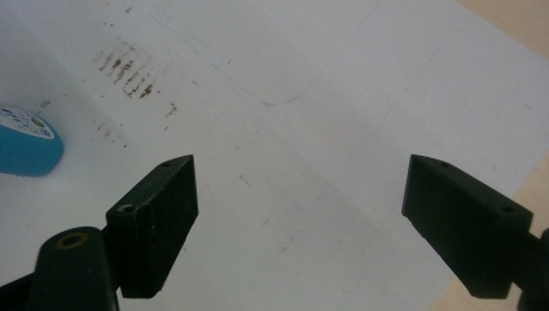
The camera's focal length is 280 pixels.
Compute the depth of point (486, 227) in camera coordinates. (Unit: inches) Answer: 2.7 in or so.
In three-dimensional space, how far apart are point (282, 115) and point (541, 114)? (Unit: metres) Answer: 0.227 m or so.
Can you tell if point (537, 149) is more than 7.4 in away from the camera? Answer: yes
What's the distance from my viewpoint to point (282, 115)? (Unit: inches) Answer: Approximately 10.2 in.
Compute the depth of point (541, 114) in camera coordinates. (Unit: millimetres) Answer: I'd estimate 246 mm.
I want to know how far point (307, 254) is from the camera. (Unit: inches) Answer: 9.3 in.
